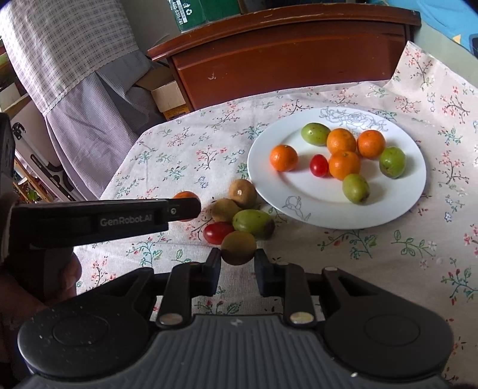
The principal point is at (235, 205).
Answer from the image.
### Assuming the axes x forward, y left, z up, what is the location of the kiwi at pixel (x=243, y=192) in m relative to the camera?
[0.209, -0.007, 0.008]

